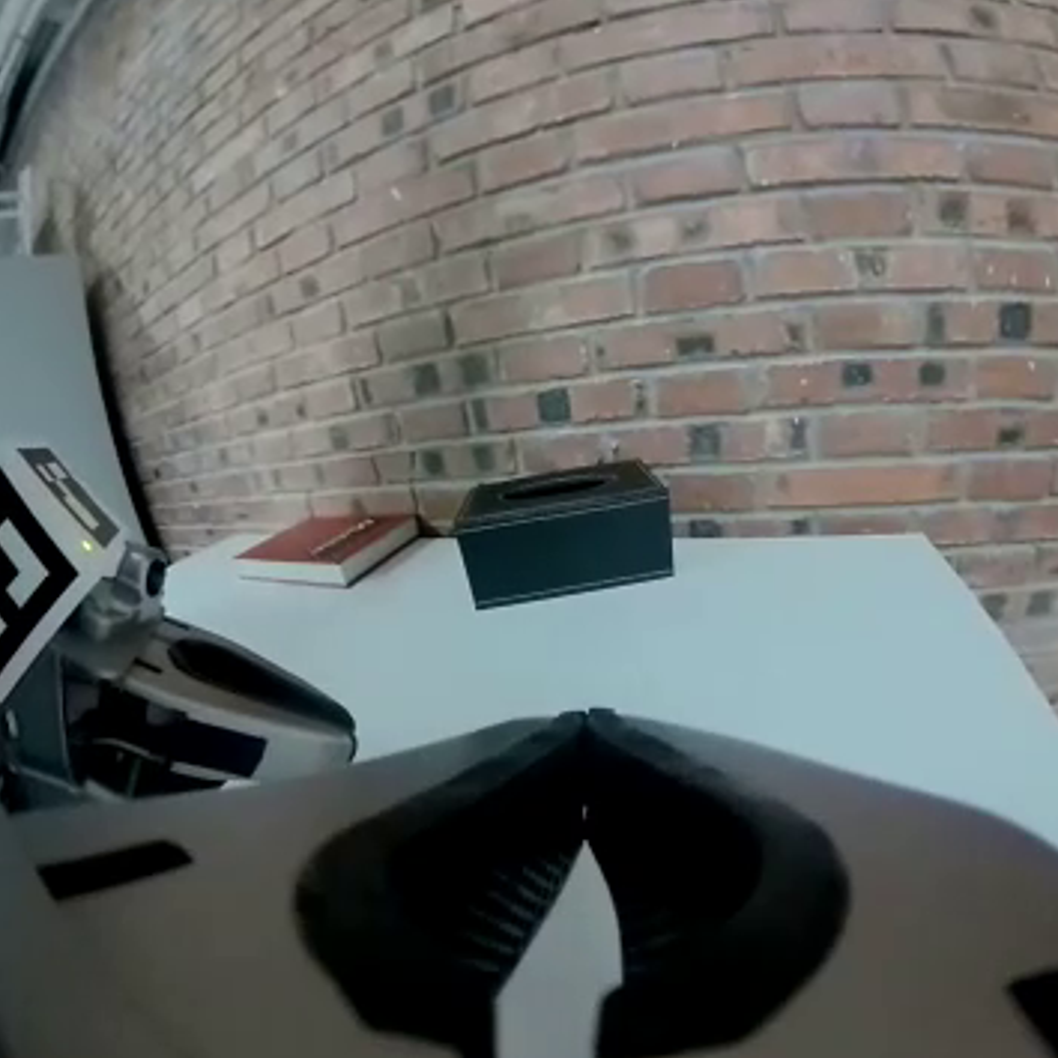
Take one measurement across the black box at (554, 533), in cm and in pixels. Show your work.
Physical span ≈ 19.6 cm
Endpoints: (460, 549), (670, 514)
Span in the image = √((670 - 460)² + (549 - 514)²) = 213 px
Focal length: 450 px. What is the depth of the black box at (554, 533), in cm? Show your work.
Distance = focal length · physical span / span in the image = 450 · 19.6 / 213 = 41.4 cm
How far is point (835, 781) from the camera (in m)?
0.07
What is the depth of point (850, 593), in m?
0.36
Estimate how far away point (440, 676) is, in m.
0.34
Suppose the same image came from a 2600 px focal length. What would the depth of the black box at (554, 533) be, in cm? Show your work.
Distance = focal length · physical span / span in the image = 2600 · 19.6 / 213 = 239.2 cm
